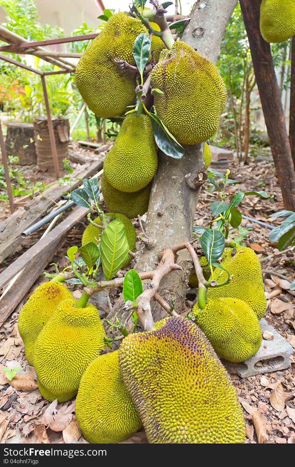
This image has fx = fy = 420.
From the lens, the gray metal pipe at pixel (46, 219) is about 1.9 meters away.
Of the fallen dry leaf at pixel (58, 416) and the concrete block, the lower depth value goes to the fallen dry leaf.
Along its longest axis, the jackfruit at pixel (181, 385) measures 0.3 meters.
